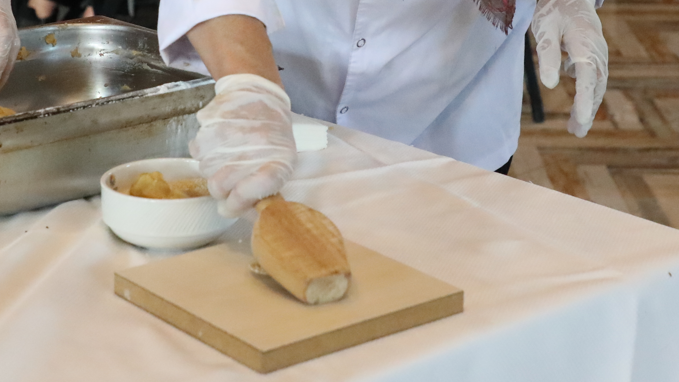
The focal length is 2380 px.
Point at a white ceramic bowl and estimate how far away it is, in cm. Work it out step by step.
Location: (159, 210)
Opposite edges: (102, 190), (226, 229)
Span in the image = √((226 - 102)² + (229 - 190)²) = 130 px
Actual span ≈ 11.3 cm
Distance from the camera = focal length × actual span / span in the image = 2380 × 11.3 / 130 = 206.9 cm
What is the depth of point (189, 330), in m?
1.909
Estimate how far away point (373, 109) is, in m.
2.637
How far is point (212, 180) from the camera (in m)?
2.078
